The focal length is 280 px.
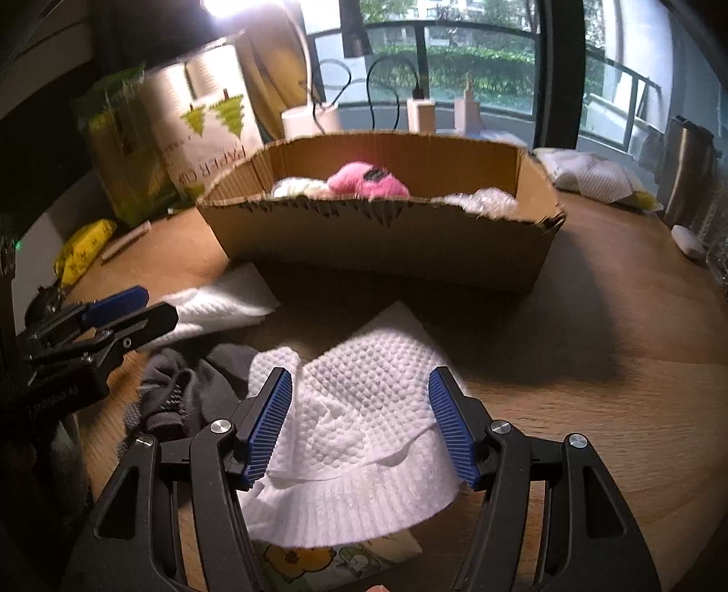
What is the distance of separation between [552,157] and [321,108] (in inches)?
13.59

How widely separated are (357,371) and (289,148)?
0.809 feet

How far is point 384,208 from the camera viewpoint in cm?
14.7

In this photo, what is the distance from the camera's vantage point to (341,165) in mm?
265

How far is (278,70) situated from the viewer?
1.091 feet

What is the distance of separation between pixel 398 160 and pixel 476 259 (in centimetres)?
14.1

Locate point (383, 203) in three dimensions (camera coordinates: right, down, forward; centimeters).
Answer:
(1.3, -5.0, 14.4)

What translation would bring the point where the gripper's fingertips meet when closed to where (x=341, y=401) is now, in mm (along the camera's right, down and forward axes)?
(-10, 16, 6)

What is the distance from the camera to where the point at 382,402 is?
124 mm

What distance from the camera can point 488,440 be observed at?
0.071 metres

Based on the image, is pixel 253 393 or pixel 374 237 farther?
pixel 374 237

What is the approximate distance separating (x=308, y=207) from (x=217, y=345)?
10.8 cm

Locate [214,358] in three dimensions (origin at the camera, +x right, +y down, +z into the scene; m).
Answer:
(-0.093, 0.039, 0.160)

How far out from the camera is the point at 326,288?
0.661 ft

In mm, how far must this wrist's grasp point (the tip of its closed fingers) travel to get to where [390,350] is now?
20

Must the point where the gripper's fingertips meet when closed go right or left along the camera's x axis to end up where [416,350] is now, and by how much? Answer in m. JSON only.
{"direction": "right", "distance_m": 0.028}

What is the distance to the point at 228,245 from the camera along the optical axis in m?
0.224

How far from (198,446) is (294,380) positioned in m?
0.079

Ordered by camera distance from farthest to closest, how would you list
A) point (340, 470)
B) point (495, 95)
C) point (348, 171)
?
1. point (495, 95)
2. point (348, 171)
3. point (340, 470)

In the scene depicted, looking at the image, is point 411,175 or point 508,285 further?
point 411,175

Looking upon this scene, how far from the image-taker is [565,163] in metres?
0.260

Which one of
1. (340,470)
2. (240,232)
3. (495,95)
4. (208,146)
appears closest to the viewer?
(340,470)

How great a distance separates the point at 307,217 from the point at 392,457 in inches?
5.55

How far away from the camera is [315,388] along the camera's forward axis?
142mm

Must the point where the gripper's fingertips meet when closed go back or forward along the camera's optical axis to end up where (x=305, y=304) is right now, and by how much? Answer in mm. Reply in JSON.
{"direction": "forward", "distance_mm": 65}

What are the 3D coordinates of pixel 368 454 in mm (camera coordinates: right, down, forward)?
(4, 67, 107)

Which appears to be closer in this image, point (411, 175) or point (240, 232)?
point (240, 232)
